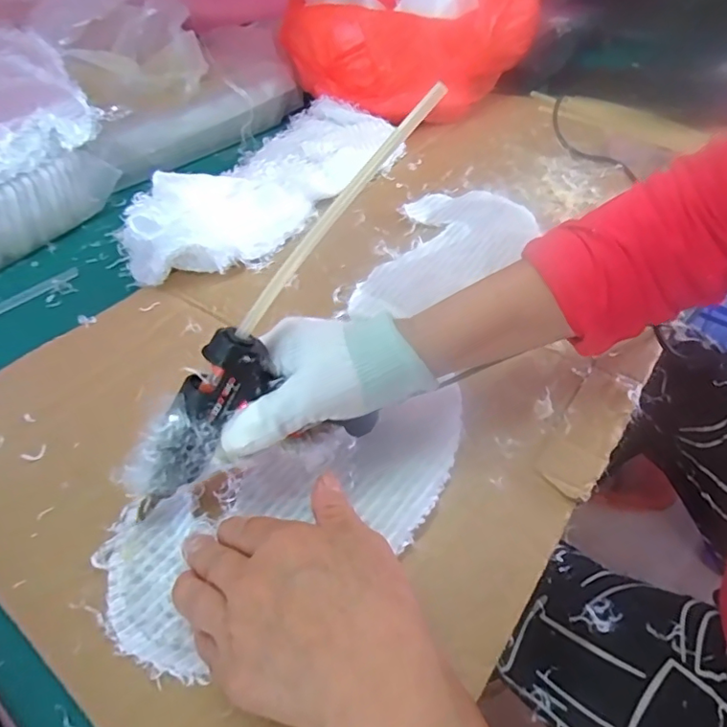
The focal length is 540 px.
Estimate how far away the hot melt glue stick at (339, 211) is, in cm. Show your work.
Opposite edges: (442, 82), (236, 334)
Real size ≈ 16.5 cm
Size in the image = √((442 − 236)² + (334 − 82)²) = 325 px
Distance from the camera = focal length × real size ÷ size in the image = 540 × 16.5 ÷ 325 = 27.4 cm
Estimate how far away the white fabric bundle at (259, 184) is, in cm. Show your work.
Opposite edges: (123, 250), (394, 126)
Real size ≈ 32.8 cm
Size in the image = √((394 − 123)² + (250 − 126)²) = 298 px
Distance from the camera = focal length × real size ÷ size in the image = 540 × 32.8 ÷ 298 = 59.4 cm
